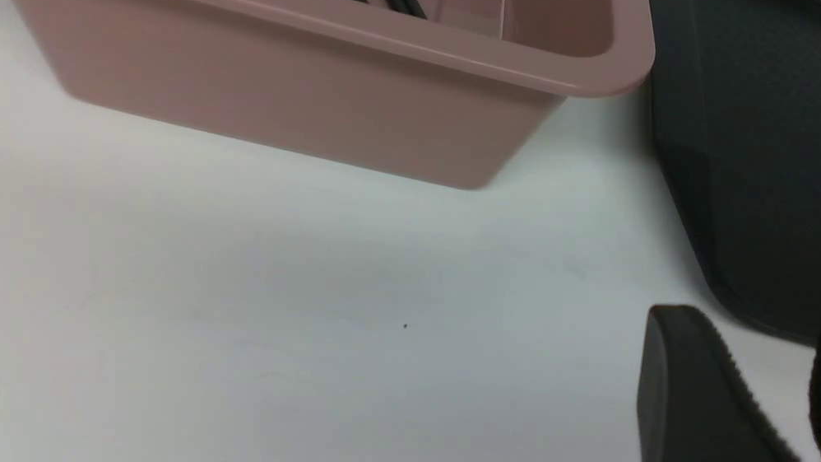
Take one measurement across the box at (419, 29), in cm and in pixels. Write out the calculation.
Actual span ≈ 19.8 cm
Edges: (29, 29), (651, 29)
Span in pixels = 651 − 29 = 622 px
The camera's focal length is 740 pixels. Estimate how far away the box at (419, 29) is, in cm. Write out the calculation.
Depth = focal length × actual span / span in pixels = 740 × 19.8 / 622 = 23.6 cm
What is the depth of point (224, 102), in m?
0.256
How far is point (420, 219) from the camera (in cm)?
27.4
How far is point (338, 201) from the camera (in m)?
0.270
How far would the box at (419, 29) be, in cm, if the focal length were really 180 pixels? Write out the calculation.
Depth = focal length × actual span / span in pixels = 180 × 19.8 / 622 = 5.7 cm
